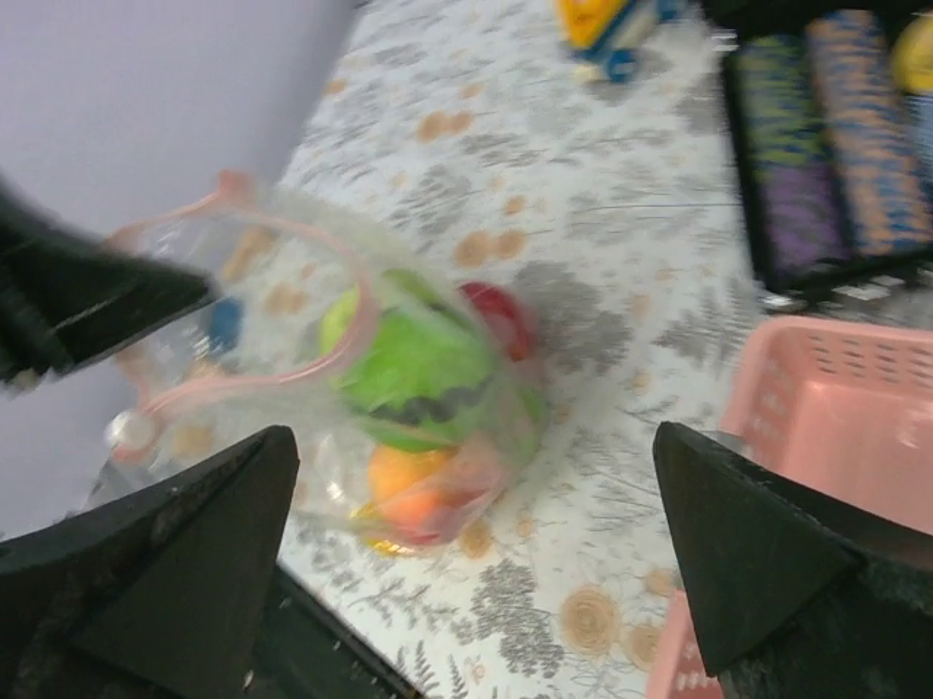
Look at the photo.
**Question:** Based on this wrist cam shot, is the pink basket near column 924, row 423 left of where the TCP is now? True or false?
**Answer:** false

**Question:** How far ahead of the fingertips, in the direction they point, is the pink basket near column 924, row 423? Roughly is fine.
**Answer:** 10 cm

